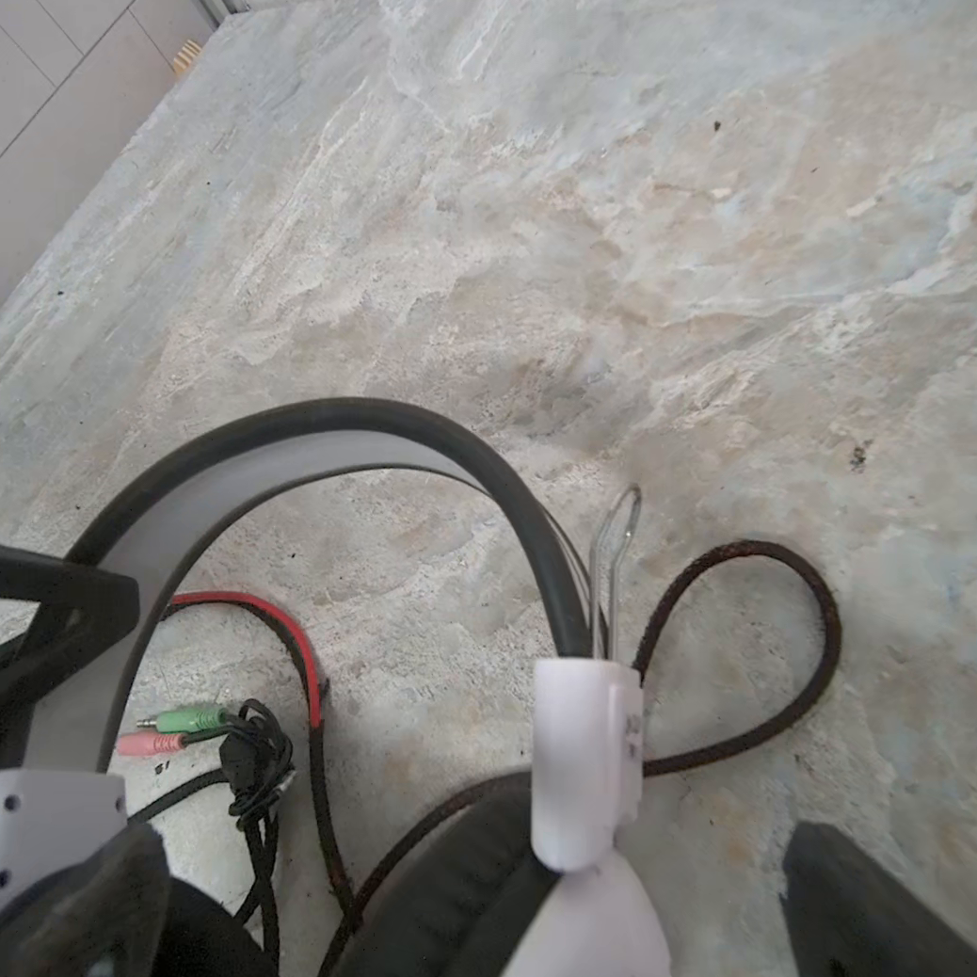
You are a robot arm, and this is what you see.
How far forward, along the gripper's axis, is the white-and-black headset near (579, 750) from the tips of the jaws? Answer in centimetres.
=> 1.5 centimetres
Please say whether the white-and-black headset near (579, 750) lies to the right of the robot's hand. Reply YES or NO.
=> YES
